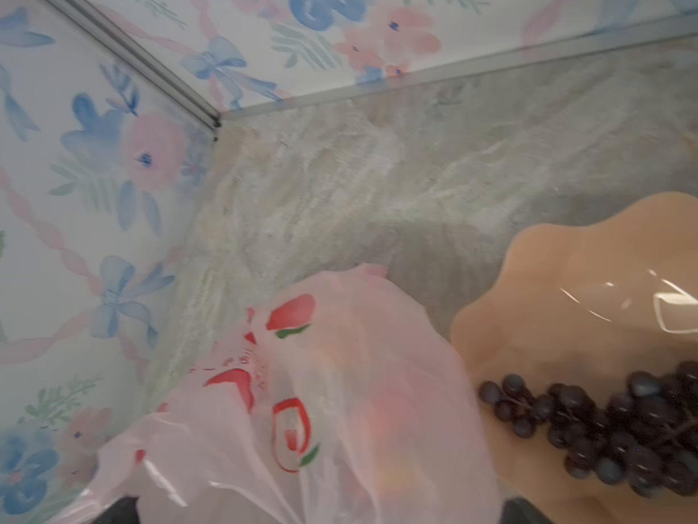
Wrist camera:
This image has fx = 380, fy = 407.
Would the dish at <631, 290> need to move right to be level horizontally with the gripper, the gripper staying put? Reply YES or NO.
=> NO.
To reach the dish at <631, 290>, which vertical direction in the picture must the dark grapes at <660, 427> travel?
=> Up.
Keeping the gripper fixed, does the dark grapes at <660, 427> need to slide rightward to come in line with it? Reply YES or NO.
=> NO.
